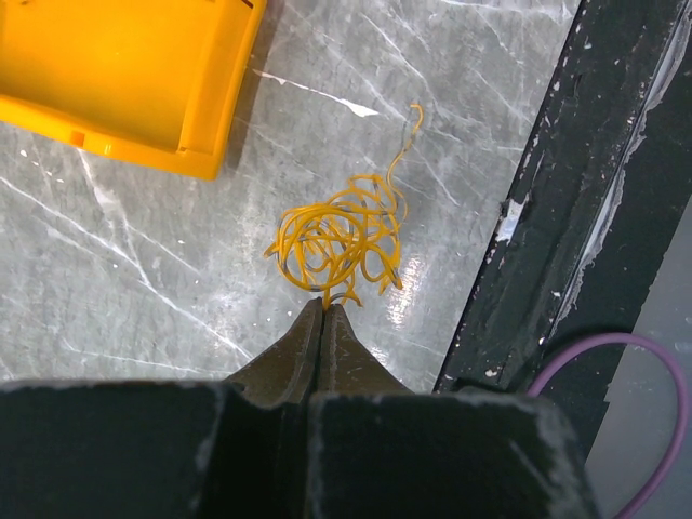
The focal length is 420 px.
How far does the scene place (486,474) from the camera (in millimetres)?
30

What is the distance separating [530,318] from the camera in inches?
11.90

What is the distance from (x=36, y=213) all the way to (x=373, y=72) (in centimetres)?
24.9

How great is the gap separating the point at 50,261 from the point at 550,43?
373 millimetres

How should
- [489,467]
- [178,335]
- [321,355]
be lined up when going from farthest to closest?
[178,335], [321,355], [489,467]

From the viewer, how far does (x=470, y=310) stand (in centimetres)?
30.2

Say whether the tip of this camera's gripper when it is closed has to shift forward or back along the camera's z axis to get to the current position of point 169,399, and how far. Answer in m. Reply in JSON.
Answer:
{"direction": "back", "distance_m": 0.116}

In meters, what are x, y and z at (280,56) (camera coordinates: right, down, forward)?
(-0.042, -0.135, 0.277)

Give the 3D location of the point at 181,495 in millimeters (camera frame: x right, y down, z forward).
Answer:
(-12, 17, 30)

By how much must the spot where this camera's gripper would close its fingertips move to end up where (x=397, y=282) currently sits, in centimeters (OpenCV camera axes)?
(4.3, -0.3, 14.9)

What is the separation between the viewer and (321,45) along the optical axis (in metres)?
0.277

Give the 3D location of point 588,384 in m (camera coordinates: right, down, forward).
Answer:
(0.179, 0.089, 0.307)

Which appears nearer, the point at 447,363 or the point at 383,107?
the point at 383,107

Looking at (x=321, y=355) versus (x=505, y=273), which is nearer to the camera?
(x=321, y=355)

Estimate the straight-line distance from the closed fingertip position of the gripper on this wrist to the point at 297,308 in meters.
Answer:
0.155

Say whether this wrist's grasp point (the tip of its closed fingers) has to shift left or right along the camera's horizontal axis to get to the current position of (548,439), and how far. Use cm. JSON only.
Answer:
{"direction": "right", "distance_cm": 2.1}

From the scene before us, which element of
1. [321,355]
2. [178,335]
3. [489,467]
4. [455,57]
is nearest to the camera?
[489,467]

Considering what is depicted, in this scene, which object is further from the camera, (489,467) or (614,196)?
(614,196)

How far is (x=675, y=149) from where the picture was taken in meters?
0.285

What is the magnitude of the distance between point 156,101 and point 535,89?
0.254 meters

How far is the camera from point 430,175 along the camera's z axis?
0.950 feet

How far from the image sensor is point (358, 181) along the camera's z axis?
289 mm

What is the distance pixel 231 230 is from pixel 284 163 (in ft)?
0.193

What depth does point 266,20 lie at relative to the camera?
0.899 ft

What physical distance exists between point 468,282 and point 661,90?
0.180m

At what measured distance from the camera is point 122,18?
27.1cm

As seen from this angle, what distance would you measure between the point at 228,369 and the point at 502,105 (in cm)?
26.5
